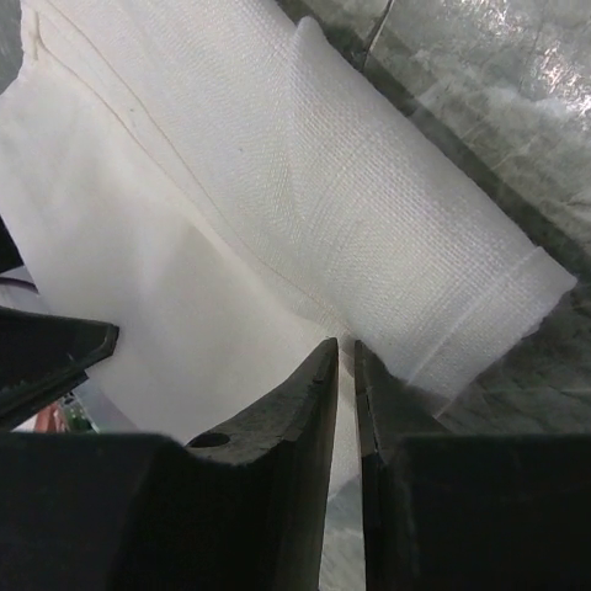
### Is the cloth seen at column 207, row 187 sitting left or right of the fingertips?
Left

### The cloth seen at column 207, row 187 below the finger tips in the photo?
No

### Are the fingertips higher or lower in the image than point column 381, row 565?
Higher

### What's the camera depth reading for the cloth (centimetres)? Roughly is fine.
15cm

